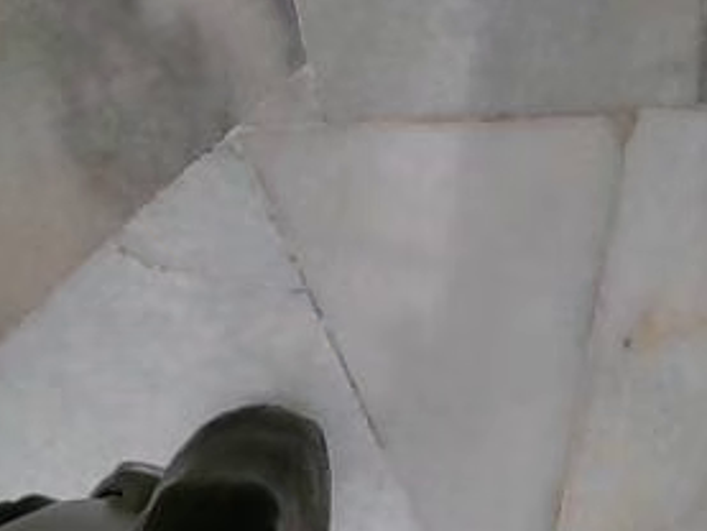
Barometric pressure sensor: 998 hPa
Operator: Find the distance between the floor located at (440, 44) and the spot at pixel (90, 39).
Robot: ~217 millimetres
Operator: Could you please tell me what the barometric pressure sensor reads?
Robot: 998 hPa.
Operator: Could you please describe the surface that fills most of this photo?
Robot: It is a hard, smooth surface made of irregularly shaped slabs or tiles with visible seams between them.
Operator: Where along the depth axis is the floor located at (440, 44), counting from the camera?
Robot: ~652 millimetres
Operator: What depth would a depth sensor at the camera report for the spot at pixel (177, 284)?
Robot: ~653 millimetres
Operator: Tell me how far into the scene the spot at pixel (468, 238) sits, measured from the camera.
Robot: ~648 millimetres
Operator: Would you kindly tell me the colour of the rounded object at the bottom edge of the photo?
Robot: It is very dark, close to black.
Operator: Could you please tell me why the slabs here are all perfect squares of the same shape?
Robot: They actually aren't all squares, as the slabs have irregular, angled shapes.
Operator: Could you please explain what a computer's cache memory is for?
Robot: Cache memory keeps frequently used data close to the processor so that it can be reached quickly.
